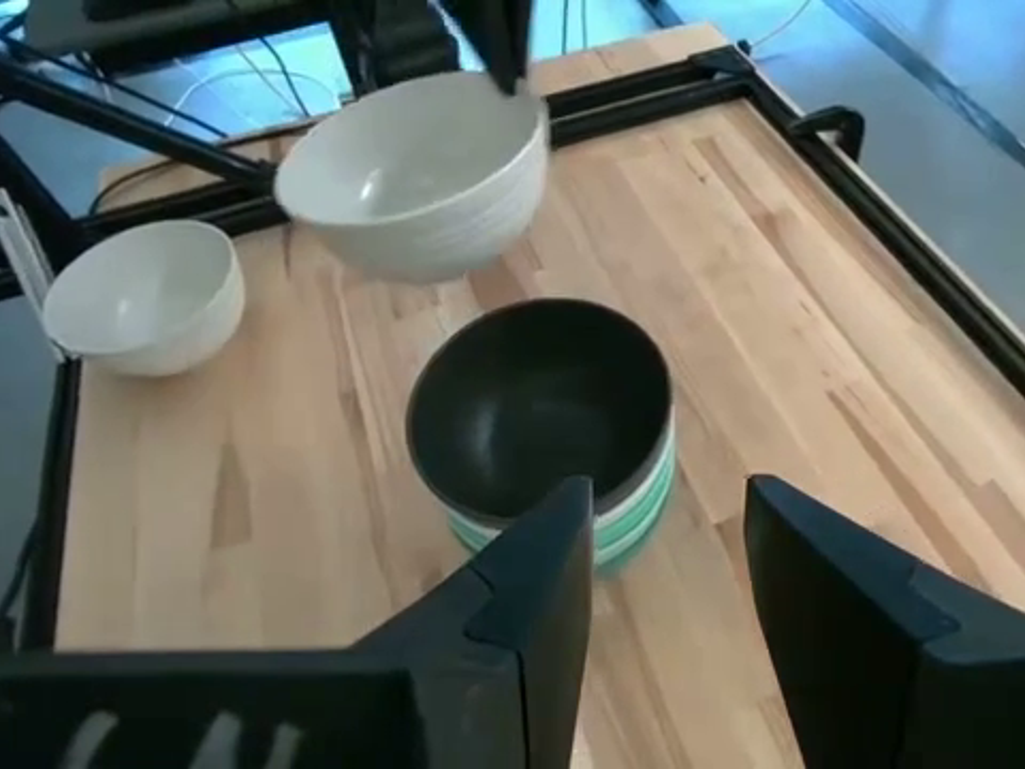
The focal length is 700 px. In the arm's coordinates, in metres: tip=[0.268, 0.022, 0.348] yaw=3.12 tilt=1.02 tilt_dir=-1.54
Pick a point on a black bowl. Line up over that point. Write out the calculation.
Black bowl: at (543, 391)
Spot straight below the gripper: below the picture
Gap right in the picture ~ -0.075 m
Gap up in the picture ~ 0.223 m
Picture right, in the arm's axes = (cos(yaw), sin(yaw)) = (cos(3.12), sin(3.12)) = (-1.000, 0.022)
Picture up, in the arm's axes = (-sin(yaw), cos(yaw)) = (-0.022, -1.000)
Move = gap right * picture right + gap up * picture up = -0.075 * (-1.000, 0.022) + 0.223 * (-0.022, -1.000) = (0.070, -0.225) m
New position = tip + move = (0.268, 0.022) + (0.070, -0.225) = (0.338, -0.203) m
Distance to move = sqrt(0.070**2 + (-0.225)**2) = 0.236 m
Already lined up (within 0.02 m)? 0.236 >= 0.02, so no
